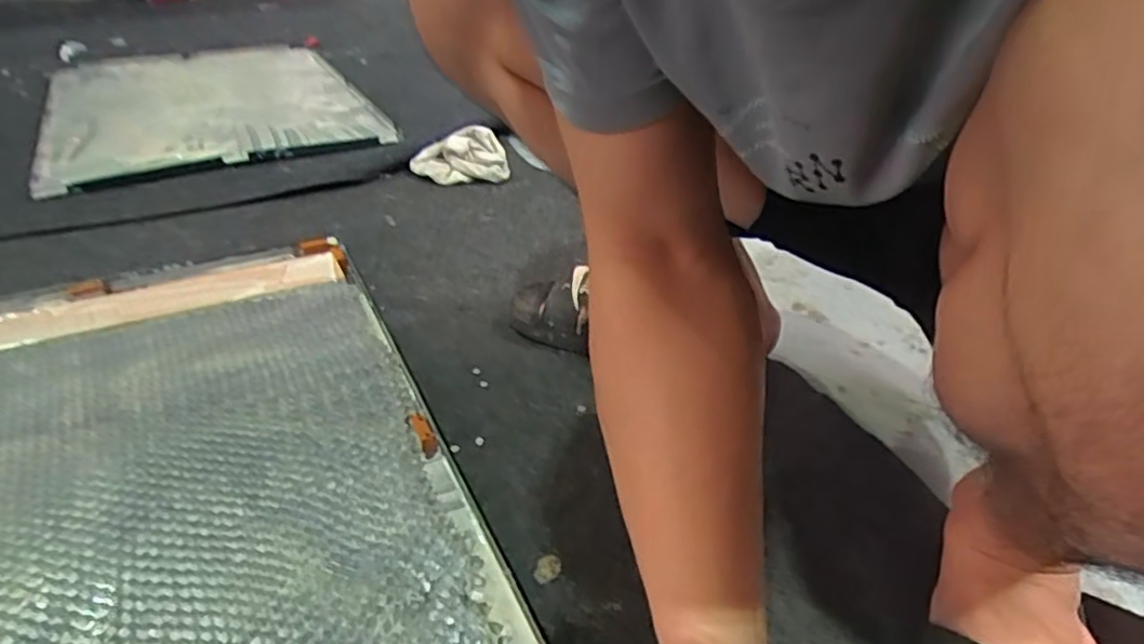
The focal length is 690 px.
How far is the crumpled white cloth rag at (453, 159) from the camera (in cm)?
107.8
